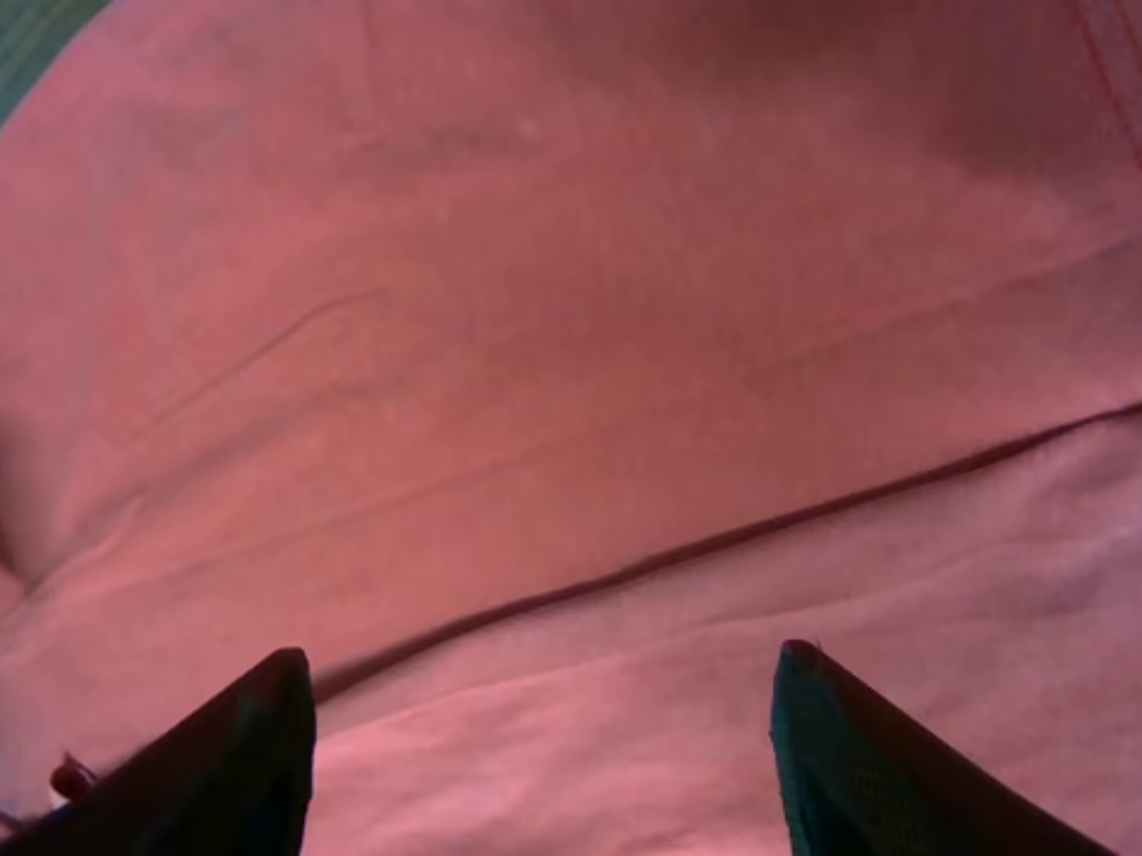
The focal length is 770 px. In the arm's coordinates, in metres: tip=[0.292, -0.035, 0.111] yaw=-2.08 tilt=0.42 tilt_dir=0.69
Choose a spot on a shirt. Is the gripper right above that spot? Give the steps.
Shirt: pixel (569, 312)
Where the gripper would land: (719, 437)
Error right in the image ≈ -0.043 m
Error up in the image ≈ 0.030 m
Image right, in the arm's axes = (cos(yaw), sin(yaw)) = (cos(-2.08), sin(-2.08)) = (-0.487, -0.873)
Image up, in the arm's axes = (-sin(yaw), cos(yaw)) = (0.873, -0.487)
Move = error right · image right + error up · image up = -0.043 · (-0.487, -0.873) + 0.030 · (0.873, -0.487) = (0.047, 0.023) m
New position = tip + move = (0.292, -0.035) + (0.047, 0.023) = (0.339, -0.012) m
Distance to move = √(0.047² + 0.023²) = 0.052 m
Lined up (within 0.02 m)? 0.052 ≥ 0.02, so no
